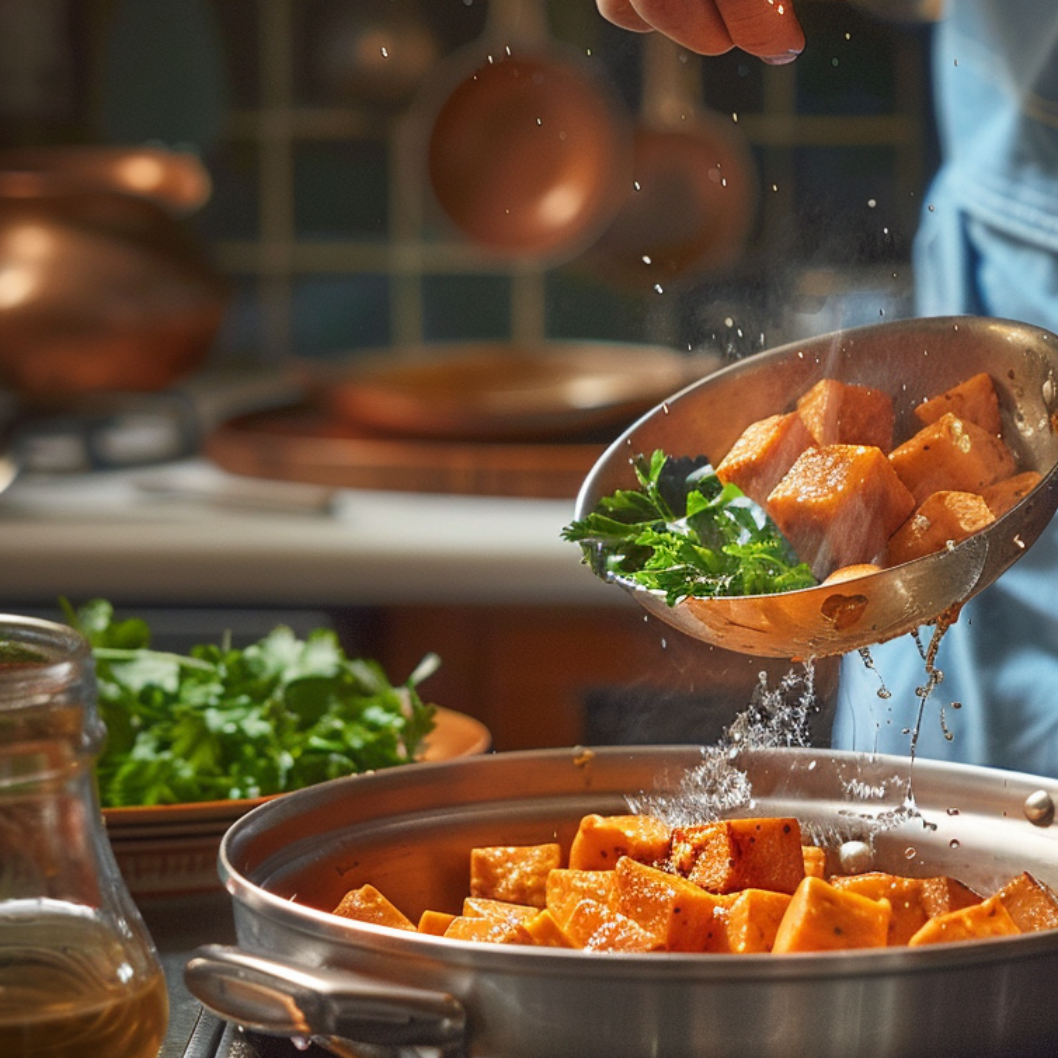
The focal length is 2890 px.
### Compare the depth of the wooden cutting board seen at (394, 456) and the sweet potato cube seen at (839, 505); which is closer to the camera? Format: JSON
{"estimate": "sweet potato cube"}

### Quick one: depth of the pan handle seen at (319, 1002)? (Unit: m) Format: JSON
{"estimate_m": 0.713}

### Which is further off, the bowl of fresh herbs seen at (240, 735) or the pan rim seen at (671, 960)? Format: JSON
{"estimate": "bowl of fresh herbs"}

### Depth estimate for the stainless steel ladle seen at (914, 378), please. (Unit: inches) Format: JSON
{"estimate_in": 37.9}

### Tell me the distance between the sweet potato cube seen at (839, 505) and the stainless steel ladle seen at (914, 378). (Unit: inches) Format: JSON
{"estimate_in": 3.2}

